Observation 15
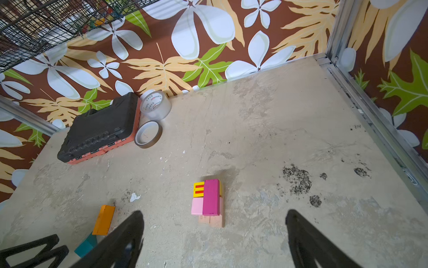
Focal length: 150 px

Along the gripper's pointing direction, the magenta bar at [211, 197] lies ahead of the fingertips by 0.141 m.
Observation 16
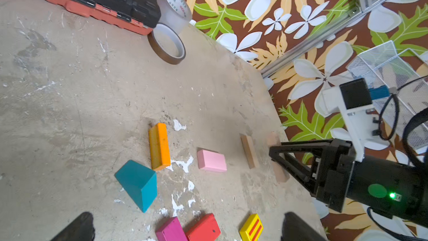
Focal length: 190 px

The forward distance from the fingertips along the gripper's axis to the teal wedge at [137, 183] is 0.106 m.
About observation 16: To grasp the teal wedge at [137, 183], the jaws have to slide left.
